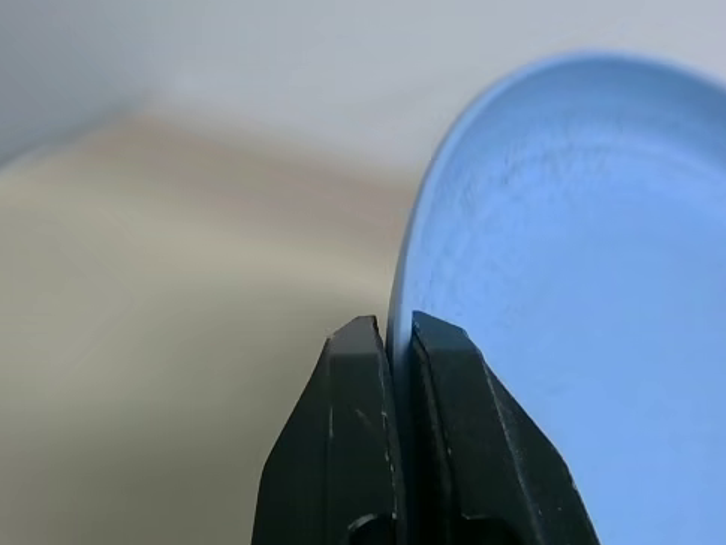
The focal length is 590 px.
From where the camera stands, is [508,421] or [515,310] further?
[515,310]

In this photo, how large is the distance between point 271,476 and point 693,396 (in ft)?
0.40

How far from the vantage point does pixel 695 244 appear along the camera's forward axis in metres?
0.17

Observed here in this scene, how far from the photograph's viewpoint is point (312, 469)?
64mm

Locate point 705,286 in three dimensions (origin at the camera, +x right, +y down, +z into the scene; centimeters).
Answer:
(9.4, 0.4, 16.6)

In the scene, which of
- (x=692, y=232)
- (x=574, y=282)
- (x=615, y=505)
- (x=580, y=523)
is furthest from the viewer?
(x=692, y=232)

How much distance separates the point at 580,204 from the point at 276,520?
11.9 centimetres

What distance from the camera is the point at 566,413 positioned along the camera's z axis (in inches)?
4.98

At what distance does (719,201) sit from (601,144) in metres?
0.05

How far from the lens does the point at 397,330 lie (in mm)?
88

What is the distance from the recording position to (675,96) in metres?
0.16

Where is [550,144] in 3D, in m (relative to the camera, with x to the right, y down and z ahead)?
(0.046, -0.032, 0.149)

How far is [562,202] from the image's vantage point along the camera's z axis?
0.488 feet

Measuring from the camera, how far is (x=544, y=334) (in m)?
0.13

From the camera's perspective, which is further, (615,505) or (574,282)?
(574,282)

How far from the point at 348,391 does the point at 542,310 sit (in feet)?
0.24

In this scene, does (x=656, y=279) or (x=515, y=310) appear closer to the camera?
(x=515, y=310)

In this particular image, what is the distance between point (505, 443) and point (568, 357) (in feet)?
0.23

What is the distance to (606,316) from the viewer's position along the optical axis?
0.469 feet

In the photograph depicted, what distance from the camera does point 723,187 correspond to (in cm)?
17.6

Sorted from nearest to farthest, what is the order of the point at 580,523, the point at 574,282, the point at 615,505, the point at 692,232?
1. the point at 580,523
2. the point at 615,505
3. the point at 574,282
4. the point at 692,232

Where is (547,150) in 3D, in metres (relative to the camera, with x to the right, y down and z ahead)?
(0.045, -0.030, 0.149)
